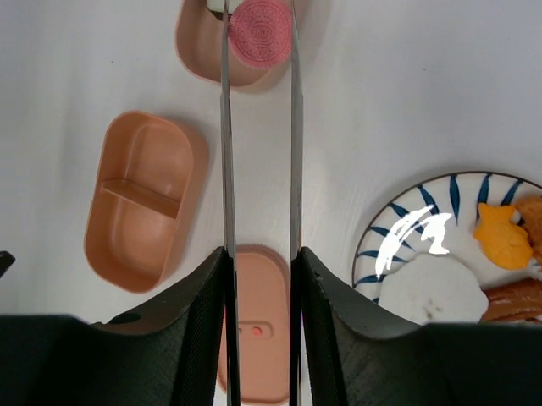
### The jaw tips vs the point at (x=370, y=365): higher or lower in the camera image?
In the camera image, the jaw tips appear higher than the point at (x=370, y=365).

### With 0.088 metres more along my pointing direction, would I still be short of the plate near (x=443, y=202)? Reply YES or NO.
YES

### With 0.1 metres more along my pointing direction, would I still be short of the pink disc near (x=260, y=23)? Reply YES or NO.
NO

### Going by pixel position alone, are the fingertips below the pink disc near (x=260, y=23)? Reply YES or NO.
YES.

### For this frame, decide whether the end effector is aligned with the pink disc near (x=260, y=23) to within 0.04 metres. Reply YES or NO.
NO

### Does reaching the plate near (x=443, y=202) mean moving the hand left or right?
From what I can see, right.

